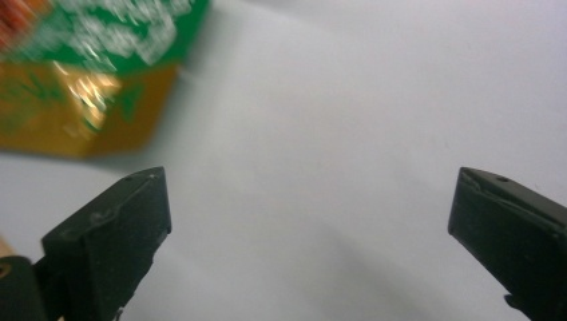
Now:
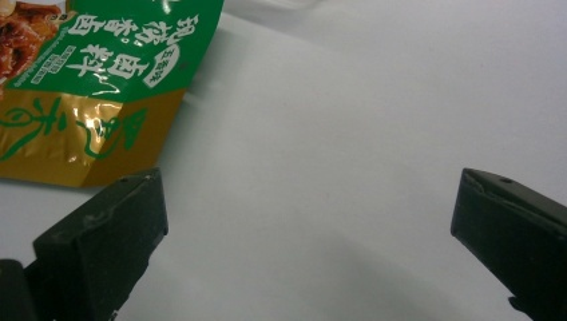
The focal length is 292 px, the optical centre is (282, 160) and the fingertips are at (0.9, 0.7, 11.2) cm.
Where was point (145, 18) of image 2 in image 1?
out of view
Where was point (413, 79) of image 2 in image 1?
[404, 61]
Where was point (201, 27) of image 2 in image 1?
[197, 7]
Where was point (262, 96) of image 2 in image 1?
[257, 74]
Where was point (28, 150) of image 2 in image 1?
[29, 124]
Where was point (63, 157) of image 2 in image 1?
[64, 131]
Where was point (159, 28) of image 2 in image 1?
[156, 8]
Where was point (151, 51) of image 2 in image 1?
[149, 31]
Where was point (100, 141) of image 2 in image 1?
[100, 116]
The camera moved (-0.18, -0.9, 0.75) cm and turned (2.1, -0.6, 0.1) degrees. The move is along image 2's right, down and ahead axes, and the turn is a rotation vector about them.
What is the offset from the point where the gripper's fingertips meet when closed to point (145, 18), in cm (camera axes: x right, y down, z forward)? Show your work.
Match in image 1: out of view, so can't triangulate
Depth ≈ 21.7 cm
Right of the camera ≈ -10.4 cm
Down from the camera ≈ -10.7 cm
Offset = (right, down, depth) − fingertips = (-10.4, -10.7, 21.7) − (0.9, 0.7, 11.2) = (-11.3, -11.4, 10.5) cm
Between the fingers? no
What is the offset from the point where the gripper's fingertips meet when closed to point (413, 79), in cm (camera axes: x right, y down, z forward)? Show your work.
Match in image 1: (404, 61)
Lens distortion: small
Without the rotation = (404, 61) rotated by (-2.1, 0.6, -0.1) degrees = (406, 72)
Shift in x = 406 − 413 = -7 px, too small to triangulate
Depth ≈ 19.9 cm
Right of the camera = (x − centre x) × depth ÷ focal length = (413 − 282) × 19.9 ÷ 292 = 8.9 cm
Down from the camera = (y − centre y) × depth ÷ focal length = (79 − 160) × 19.9 ÷ 292 = -5.5 cm
Offset = (right, down, depth) − fingertips = (8.9, -5.5, 19.9) − (0.9, 0.7, 11.2) = (8.0, -6.2, 8.7) cm
Between the fingers? no
